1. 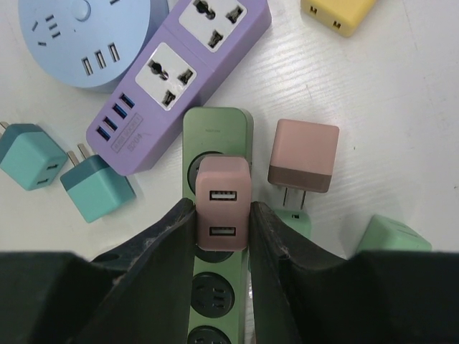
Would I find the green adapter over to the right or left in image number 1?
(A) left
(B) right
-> A
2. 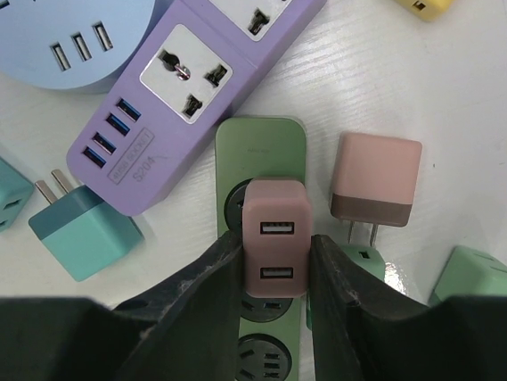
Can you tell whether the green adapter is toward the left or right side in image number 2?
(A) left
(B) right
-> A
